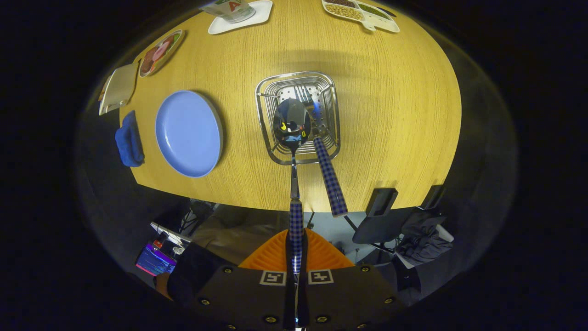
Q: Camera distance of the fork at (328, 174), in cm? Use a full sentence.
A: Relative to the camera, the fork at (328, 174) sits at a depth of 13.1 cm.
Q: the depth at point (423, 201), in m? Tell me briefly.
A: Point (423, 201) lies at roughly 0.285 m from the camera.
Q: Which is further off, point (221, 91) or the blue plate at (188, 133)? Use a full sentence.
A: Of point (221, 91) and the blue plate at (188, 133), the more remote from the camera is the blue plate at (188, 133).
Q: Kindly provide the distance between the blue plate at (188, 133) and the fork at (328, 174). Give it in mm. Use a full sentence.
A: From the blue plate at (188, 133) to the fork at (328, 174) it is 305 mm.
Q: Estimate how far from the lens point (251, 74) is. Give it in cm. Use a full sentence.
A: From the viewpoint of this photo, point (251, 74) is 18.9 cm away.
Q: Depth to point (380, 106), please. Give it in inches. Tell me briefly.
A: Point (380, 106) has a depth from the camera of 7.7 in.
